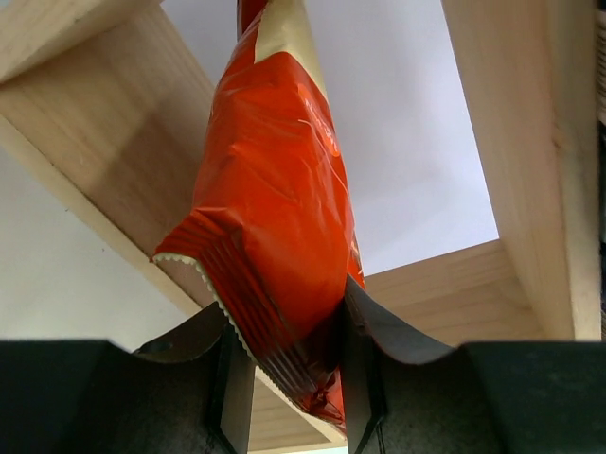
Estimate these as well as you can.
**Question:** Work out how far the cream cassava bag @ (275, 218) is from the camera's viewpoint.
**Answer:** In camera coordinates, the cream cassava bag @ (275, 218) has a depth of 9 centimeters.

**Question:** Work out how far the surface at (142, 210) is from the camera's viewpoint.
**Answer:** In camera coordinates, the surface at (142, 210) has a depth of 20 centimeters.

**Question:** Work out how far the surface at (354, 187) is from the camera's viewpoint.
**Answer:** In camera coordinates, the surface at (354, 187) has a depth of 57 centimeters.

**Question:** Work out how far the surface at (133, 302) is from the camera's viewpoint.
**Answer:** In camera coordinates, the surface at (133, 302) has a depth of 44 centimeters.

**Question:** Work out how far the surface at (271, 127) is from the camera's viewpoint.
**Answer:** In camera coordinates, the surface at (271, 127) has a depth of 11 centimeters.

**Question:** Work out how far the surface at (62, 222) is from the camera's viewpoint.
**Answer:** In camera coordinates, the surface at (62, 222) has a depth of 39 centimeters.

